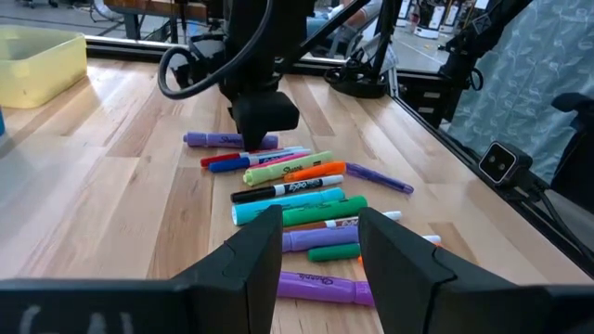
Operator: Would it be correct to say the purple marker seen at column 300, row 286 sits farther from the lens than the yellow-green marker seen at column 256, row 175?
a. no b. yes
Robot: a
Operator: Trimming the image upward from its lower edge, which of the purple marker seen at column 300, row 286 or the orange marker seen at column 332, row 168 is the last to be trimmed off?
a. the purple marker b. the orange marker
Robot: b
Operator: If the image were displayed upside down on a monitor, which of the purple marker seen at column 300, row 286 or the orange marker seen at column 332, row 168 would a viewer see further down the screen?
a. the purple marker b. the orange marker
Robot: b
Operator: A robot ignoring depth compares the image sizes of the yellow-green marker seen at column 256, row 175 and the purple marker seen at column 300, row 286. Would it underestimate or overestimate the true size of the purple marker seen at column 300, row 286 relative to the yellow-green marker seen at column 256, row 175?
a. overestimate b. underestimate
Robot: a
